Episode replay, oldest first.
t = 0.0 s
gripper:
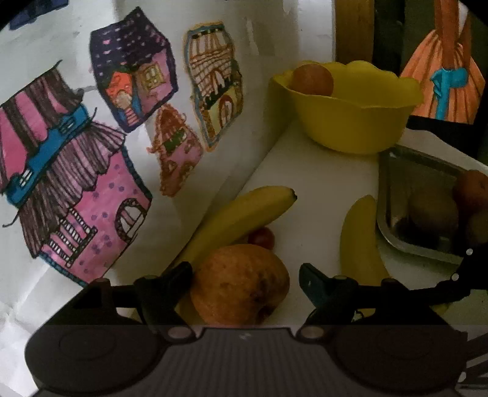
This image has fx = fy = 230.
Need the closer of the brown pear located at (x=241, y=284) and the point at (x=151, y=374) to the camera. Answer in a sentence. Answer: Between the brown pear located at (x=241, y=284) and the point at (x=151, y=374), the one closer to the camera is the point at (x=151, y=374).
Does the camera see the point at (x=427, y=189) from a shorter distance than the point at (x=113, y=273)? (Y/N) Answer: N
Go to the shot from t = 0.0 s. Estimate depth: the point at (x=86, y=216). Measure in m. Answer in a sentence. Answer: Seen from the camera, the point at (x=86, y=216) lies at a depth of 0.099 m.
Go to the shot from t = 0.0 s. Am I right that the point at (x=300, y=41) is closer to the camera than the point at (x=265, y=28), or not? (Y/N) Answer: N
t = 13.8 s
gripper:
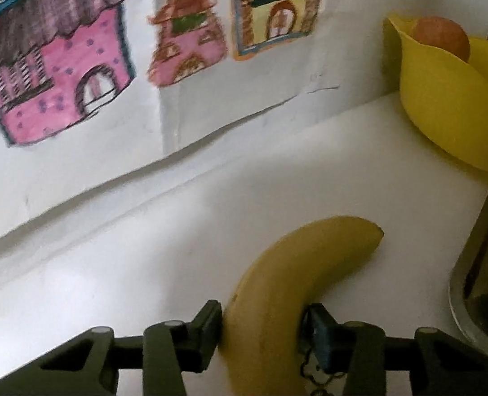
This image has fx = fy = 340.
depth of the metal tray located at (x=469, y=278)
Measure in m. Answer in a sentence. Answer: In camera coordinates, the metal tray located at (x=469, y=278) has a depth of 0.176 m.
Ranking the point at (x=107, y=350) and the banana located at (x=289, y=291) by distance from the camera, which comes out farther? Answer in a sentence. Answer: Comparing the point at (x=107, y=350) with the banana located at (x=289, y=291), the object at greater depth is the banana located at (x=289, y=291).
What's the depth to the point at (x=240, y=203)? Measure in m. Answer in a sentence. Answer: Seen from the camera, the point at (x=240, y=203) lies at a depth of 0.223 m.
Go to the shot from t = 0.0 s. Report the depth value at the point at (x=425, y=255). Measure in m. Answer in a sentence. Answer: The distance between the lens and the point at (x=425, y=255) is 0.165 m.
